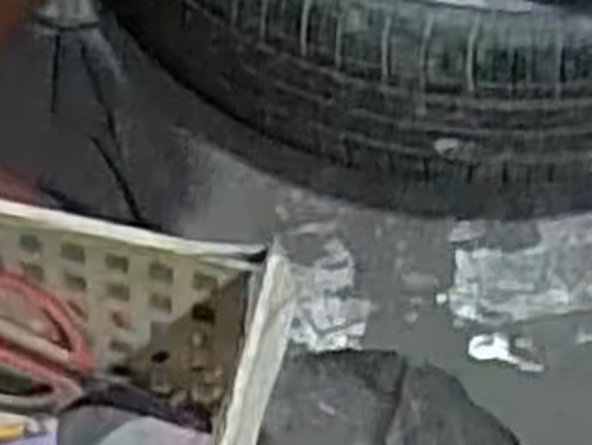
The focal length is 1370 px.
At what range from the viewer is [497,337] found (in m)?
0.84

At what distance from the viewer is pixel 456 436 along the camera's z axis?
0.77m

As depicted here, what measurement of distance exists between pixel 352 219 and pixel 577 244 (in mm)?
146

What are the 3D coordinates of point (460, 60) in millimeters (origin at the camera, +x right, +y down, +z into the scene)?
(95, -93, 806)

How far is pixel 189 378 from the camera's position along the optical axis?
778 millimetres

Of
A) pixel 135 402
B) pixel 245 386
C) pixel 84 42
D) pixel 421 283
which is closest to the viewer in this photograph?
pixel 245 386

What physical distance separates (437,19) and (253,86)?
145mm

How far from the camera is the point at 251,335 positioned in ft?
2.11

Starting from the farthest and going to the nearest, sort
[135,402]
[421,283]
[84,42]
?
[84,42], [421,283], [135,402]

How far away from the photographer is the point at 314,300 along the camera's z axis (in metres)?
0.85

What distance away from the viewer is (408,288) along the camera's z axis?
86.1 cm

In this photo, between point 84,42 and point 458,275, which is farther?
point 84,42

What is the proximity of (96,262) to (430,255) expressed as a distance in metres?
0.25

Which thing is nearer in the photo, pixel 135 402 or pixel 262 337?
pixel 262 337

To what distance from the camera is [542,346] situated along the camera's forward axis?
2.742 feet

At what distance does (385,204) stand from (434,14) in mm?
156

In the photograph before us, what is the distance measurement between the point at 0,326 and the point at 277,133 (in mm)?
248

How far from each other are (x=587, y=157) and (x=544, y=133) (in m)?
0.05

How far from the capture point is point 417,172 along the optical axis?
89.0cm

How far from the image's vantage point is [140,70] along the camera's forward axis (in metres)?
0.96

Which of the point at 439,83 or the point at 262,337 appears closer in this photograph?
the point at 262,337

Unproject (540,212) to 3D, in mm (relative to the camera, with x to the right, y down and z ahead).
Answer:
(160, -6, 906)

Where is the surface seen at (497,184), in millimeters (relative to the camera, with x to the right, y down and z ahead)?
(129, -24, 885)
